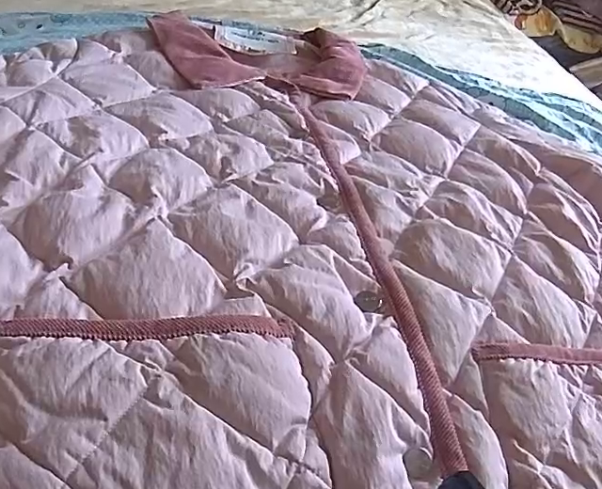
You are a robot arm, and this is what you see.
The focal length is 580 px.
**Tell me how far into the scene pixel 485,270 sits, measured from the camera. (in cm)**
36.8 cm

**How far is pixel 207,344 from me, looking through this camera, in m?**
0.258 m

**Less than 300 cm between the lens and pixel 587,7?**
yes

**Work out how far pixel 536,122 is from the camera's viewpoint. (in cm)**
71.7 cm

